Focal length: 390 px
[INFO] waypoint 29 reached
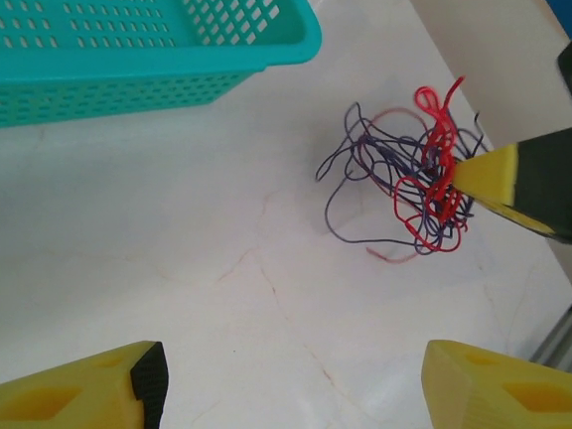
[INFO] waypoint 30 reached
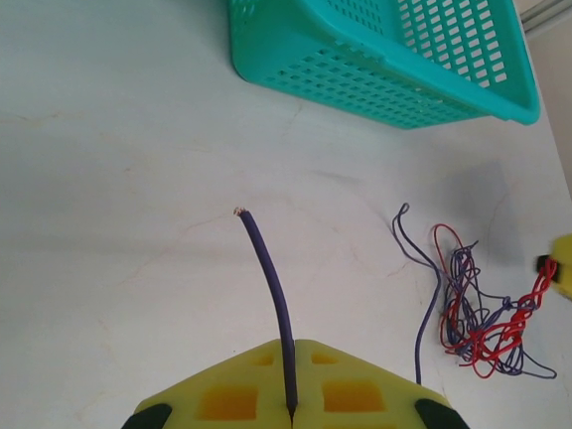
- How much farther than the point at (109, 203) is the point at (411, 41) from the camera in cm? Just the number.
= 18.9
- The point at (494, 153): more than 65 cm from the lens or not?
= No
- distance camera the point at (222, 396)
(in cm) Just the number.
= 7.3
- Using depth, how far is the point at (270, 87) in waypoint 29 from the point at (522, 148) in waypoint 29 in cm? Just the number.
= 23.2
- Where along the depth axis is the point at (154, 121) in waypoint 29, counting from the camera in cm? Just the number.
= 29.4
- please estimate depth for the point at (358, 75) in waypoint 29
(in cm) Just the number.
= 45.5
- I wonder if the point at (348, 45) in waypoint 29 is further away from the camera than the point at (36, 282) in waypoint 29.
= Yes
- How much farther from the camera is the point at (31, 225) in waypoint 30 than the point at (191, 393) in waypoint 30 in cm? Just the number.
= 10.8
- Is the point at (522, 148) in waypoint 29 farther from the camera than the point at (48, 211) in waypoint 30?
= Yes
